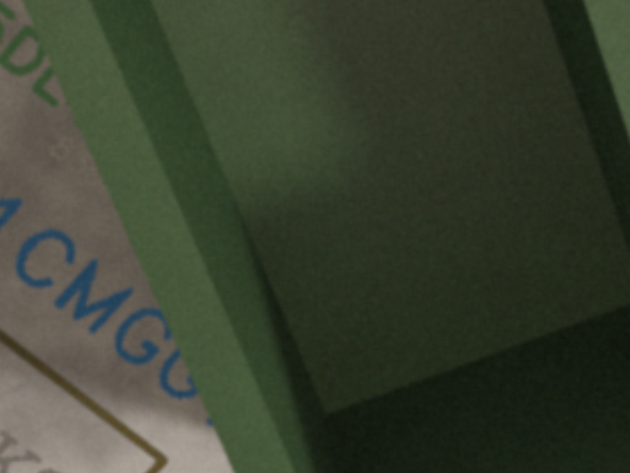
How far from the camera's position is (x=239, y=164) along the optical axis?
261 mm

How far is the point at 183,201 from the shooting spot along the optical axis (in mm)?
213

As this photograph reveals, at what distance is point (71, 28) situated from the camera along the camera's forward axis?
20.1 centimetres

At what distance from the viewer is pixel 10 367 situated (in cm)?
27.4

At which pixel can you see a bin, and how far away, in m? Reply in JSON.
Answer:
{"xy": [401, 153], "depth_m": 0.262}
